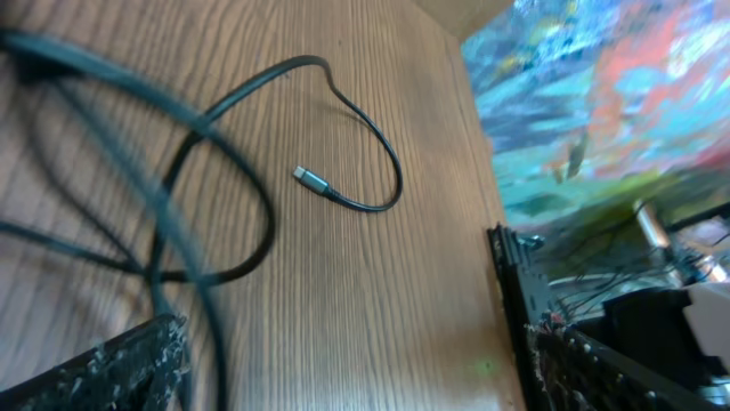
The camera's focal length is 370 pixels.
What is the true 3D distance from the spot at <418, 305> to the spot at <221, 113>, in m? About 0.224 m.
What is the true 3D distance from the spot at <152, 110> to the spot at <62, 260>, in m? About 0.108 m.
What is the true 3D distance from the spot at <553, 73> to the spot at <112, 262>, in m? About 0.877 m.
